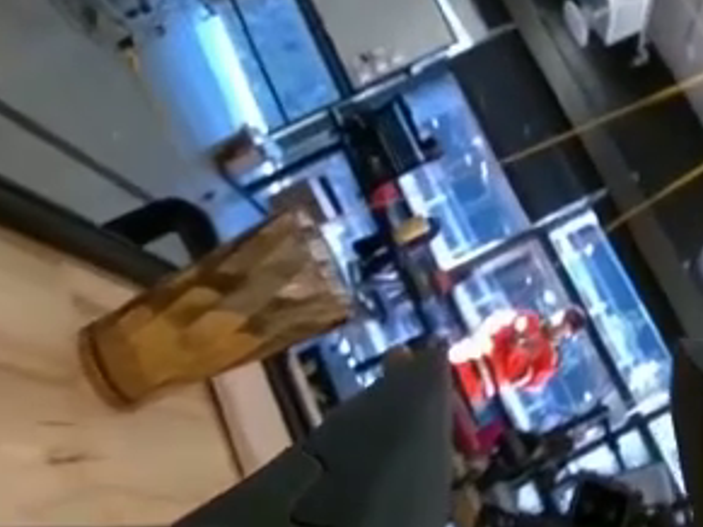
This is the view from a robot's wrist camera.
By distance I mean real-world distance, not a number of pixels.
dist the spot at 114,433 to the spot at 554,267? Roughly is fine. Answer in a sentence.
distance from the spot at 114,433 to the spot at 554,267 is roughly 4.6 m
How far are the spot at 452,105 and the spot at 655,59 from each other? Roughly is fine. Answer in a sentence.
distance from the spot at 452,105 to the spot at 655,59 is roughly 1.4 m
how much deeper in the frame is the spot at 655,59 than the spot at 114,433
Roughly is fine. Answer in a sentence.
The depth offset of the spot at 655,59 relative to the spot at 114,433 is 4.5 m.
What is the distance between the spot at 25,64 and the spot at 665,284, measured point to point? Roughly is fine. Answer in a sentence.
The Euclidean distance from the spot at 25,64 to the spot at 665,284 measures 3.7 m.
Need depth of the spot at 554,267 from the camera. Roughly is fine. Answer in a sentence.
From the viewpoint of this photo, the spot at 554,267 is 4.9 m away.
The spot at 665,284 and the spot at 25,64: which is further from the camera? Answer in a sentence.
Of the spot at 665,284 and the spot at 25,64, the more remote from the camera is the spot at 665,284.
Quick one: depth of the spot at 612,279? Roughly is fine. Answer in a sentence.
Measured from the camera, the spot at 612,279 is 4.9 m away.
